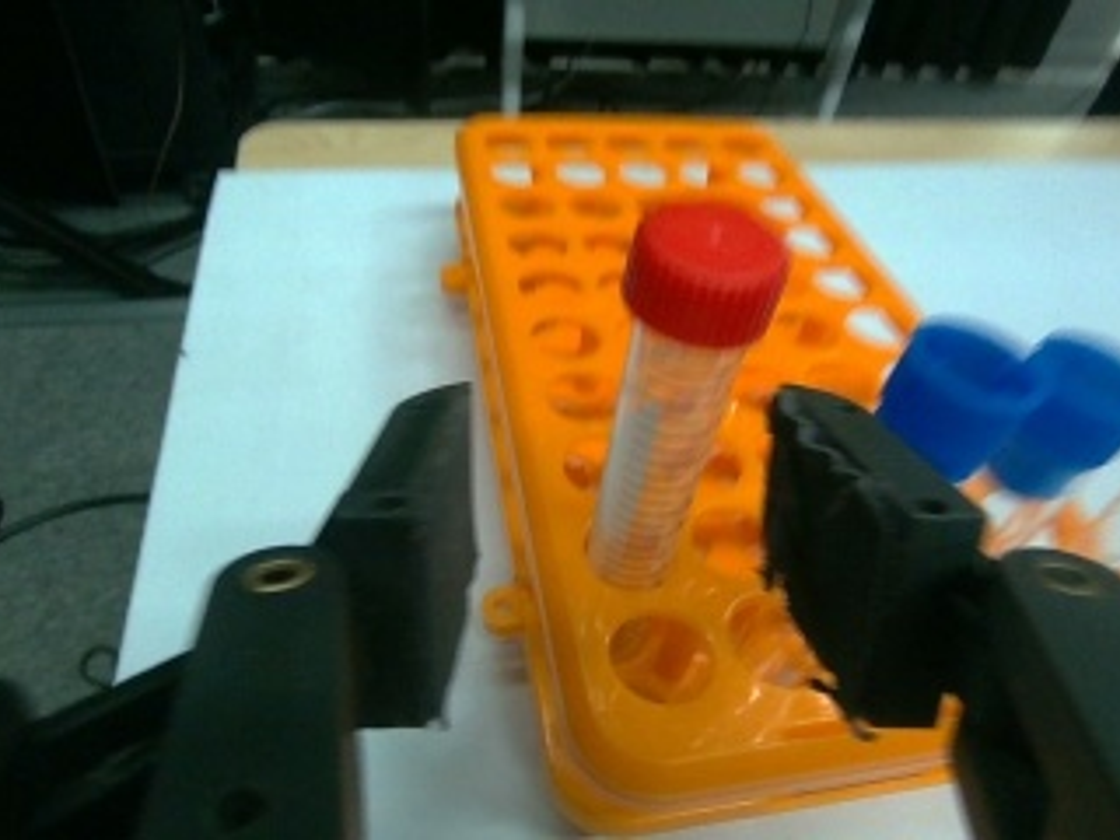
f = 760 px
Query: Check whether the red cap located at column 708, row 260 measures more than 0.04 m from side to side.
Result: no
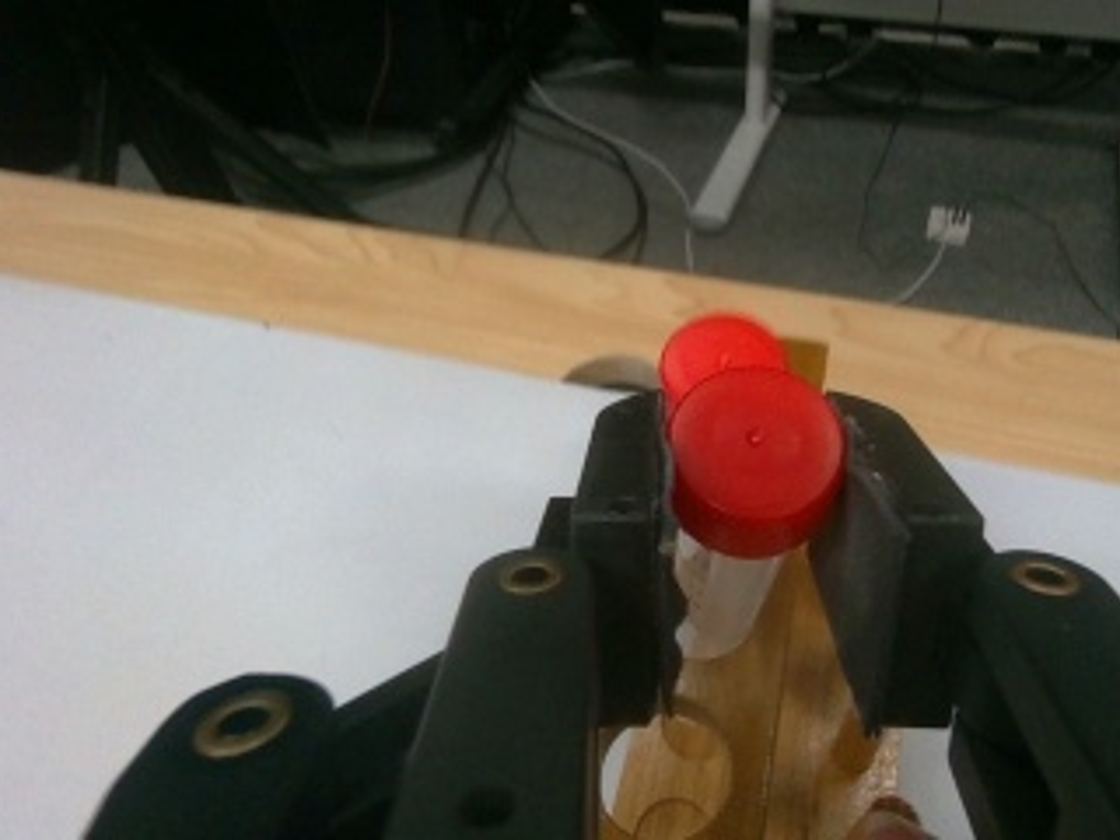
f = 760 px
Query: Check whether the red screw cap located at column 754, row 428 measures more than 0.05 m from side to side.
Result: no
